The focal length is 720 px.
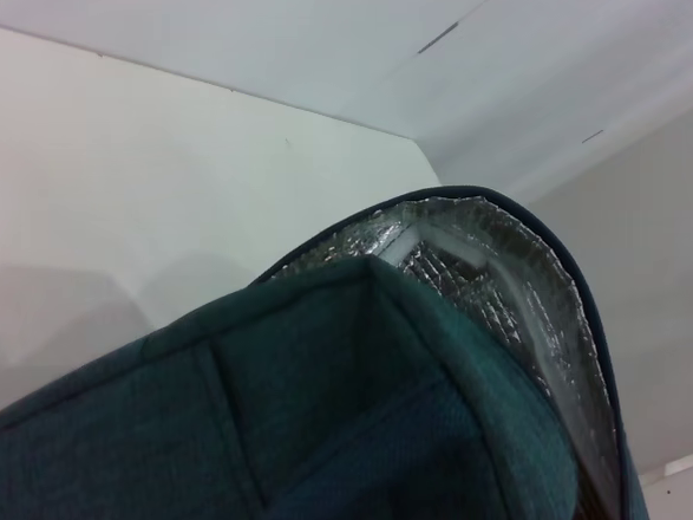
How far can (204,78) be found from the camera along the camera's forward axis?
53.0 centimetres

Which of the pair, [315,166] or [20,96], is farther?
[315,166]

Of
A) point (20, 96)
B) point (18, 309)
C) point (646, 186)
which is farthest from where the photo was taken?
point (646, 186)

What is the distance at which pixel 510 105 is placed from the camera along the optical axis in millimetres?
898

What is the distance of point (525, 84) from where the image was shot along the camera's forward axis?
2.776 feet

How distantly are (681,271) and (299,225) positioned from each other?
3.739ft

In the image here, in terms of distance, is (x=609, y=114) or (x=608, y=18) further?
(x=609, y=114)

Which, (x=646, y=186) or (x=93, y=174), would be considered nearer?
(x=93, y=174)

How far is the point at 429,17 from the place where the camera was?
0.59 m

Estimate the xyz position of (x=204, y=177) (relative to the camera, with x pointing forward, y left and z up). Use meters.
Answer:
(0.480, 0.094, 0.055)

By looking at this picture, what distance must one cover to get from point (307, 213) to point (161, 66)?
15.5 centimetres

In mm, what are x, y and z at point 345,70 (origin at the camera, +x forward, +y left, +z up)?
(615, 1, 161)

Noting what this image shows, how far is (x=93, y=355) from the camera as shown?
336mm

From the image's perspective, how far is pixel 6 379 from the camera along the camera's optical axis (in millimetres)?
295

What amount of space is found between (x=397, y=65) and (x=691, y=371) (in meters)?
1.12

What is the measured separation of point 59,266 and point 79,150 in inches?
3.17

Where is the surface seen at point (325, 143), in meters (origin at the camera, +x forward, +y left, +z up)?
(0.660, 0.019, 0.107)

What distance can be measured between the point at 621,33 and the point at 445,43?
0.29m

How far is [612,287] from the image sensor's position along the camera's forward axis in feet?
4.93

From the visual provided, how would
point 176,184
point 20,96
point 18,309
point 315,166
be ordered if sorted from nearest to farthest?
point 18,309 → point 20,96 → point 176,184 → point 315,166

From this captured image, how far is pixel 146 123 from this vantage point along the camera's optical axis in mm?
456

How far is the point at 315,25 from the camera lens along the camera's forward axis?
0.53 meters

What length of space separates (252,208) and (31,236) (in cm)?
18.8
